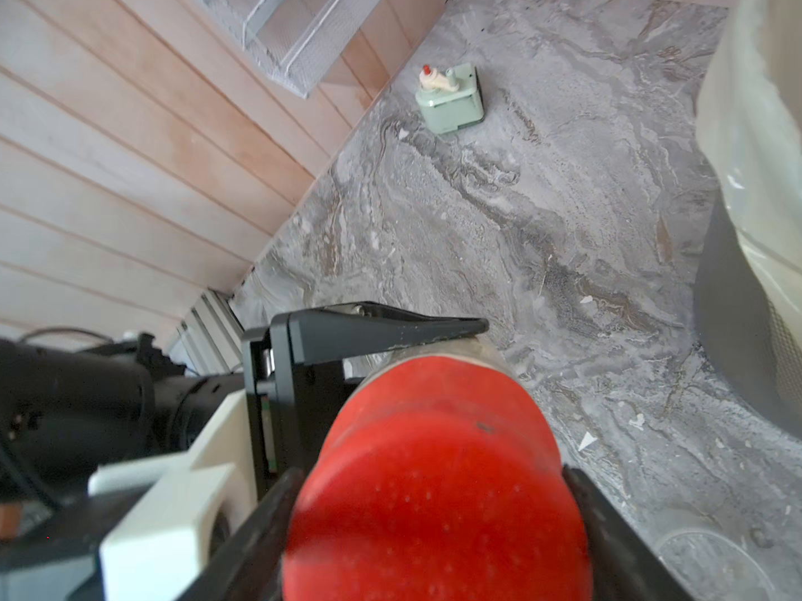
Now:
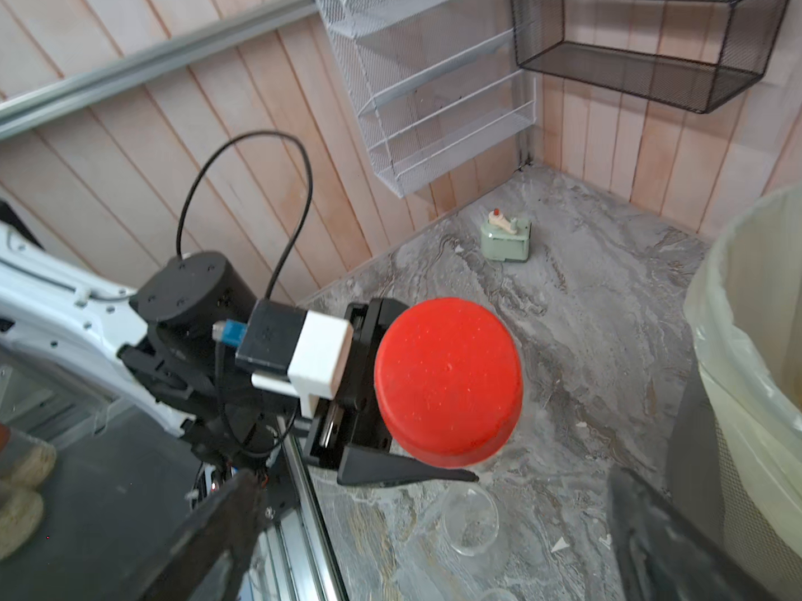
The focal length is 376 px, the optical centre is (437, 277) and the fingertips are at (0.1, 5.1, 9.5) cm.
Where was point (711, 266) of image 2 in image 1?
[740, 45]
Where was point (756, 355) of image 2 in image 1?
out of view
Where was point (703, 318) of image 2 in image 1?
[737, 152]
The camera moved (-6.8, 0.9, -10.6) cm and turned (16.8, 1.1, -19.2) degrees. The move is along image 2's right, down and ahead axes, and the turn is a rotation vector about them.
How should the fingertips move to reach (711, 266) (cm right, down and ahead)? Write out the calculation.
Match in image 1: (740, 45)
Lens distortion: small, but non-square pixels can throw off triangulation
Estimated depth: about 25.0 cm
Right of the camera = (x - centre x) * depth / focal length = (711 - 437) * 25.0 / 376 = 18.2 cm
Down from the camera = (y - centre y) * depth / focal length = (266 - 277) * 25.0 / 376 = -0.7 cm
Offset = (right, down, depth) - fingertips = (18.2, -0.7, 25.0) - (0.1, 5.1, 9.5) = (18.1, -5.8, 15.5) cm
Between the fingers? no
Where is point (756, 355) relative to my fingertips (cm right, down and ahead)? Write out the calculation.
Match in image 1: out of view, so can't triangulate
Estimated depth: about 20.6 cm
Right of the camera: about 17.6 cm
Down from the camera: about 4.0 cm
Offset = (right, down, depth) - fingertips = (17.6, 4.0, 20.6) - (0.1, 5.1, 9.5) = (17.5, -1.1, 11.1) cm
Between the fingers? no
